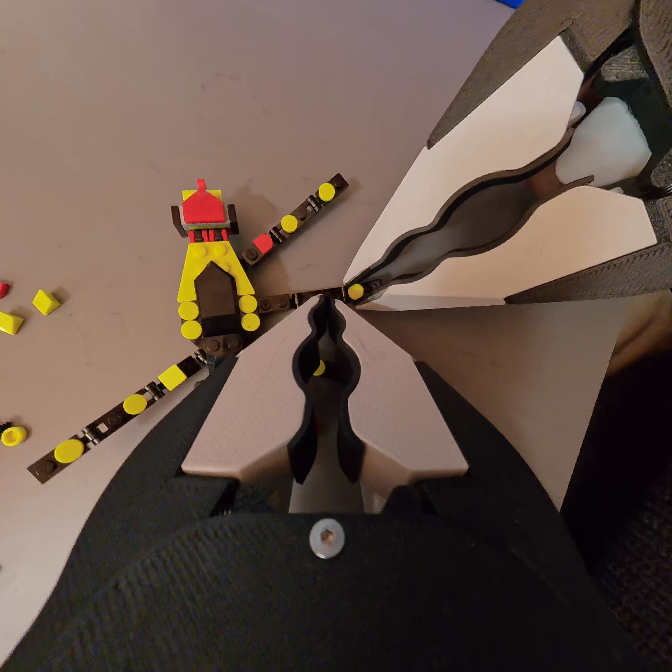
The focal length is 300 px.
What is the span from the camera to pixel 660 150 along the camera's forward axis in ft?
0.277

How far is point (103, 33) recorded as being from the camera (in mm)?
158

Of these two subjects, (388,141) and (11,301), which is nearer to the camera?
(11,301)

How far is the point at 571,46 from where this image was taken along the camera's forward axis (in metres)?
0.081

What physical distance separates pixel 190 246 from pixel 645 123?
0.157 meters

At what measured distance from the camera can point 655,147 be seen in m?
0.087

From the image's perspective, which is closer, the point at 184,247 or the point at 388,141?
the point at 184,247

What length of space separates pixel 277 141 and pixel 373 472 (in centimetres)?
17.3

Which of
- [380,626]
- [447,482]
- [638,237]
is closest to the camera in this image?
[380,626]

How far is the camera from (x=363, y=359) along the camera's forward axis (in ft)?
0.318

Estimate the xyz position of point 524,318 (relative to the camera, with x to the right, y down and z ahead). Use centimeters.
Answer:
(10.7, -1.0, 17.1)

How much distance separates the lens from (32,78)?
0.150 metres

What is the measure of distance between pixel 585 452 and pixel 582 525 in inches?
1.59

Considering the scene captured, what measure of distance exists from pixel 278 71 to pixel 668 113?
17.7 centimetres

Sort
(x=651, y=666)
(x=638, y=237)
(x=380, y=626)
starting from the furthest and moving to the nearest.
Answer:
(x=651, y=666) > (x=638, y=237) > (x=380, y=626)

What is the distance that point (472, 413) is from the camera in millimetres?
79

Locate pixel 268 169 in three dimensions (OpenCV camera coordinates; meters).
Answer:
(-0.037, -0.091, 0.161)

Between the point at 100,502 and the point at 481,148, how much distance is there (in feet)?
0.453

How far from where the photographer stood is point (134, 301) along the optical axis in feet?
0.472

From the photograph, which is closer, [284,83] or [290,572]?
[290,572]

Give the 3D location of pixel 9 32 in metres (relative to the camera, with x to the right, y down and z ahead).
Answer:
(-0.169, -0.157, 0.151)

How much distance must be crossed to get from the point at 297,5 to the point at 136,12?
90 mm

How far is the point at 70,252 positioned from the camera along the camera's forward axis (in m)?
0.142
